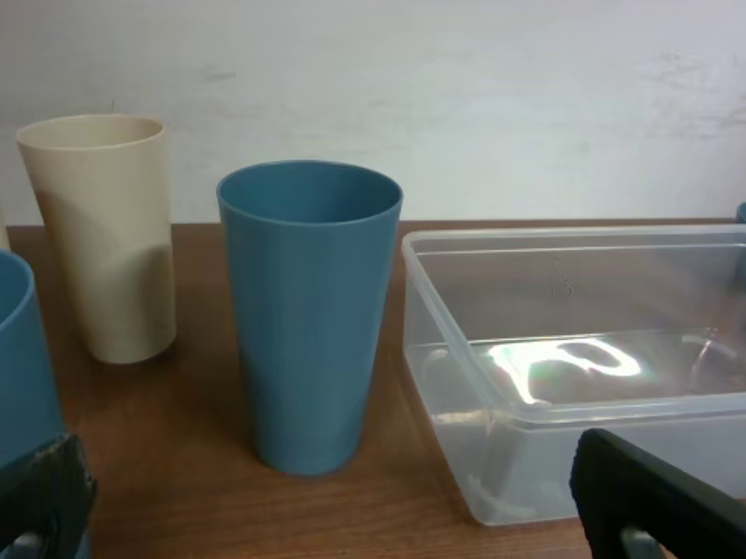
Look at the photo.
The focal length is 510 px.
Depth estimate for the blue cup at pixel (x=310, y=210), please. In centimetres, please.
Around 29 centimetres
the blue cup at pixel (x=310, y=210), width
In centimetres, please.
Around 7 centimetres
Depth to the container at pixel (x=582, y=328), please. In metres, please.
Around 0.43 metres
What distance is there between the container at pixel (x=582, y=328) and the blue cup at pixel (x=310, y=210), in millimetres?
Around 273 millimetres
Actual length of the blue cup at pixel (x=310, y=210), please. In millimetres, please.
Around 179 millimetres
